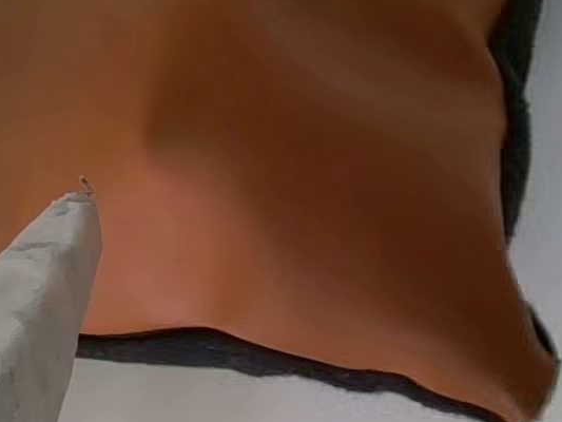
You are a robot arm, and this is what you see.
### Give me the depth of pixel x=194, y=382.
10.1 inches.

### Quick one: depth of pixel x=554, y=276?
7.9 inches.

### How far is pixel x=207, y=420 from where the picture was taken?
9.7 inches.

### Which is further into the scene, pixel x=136, y=384 or pixel x=293, y=388?
Pixel x=136, y=384.

### Depth-wise, pixel x=527, y=131 or pixel x=140, y=379: which comes first?
Pixel x=527, y=131.

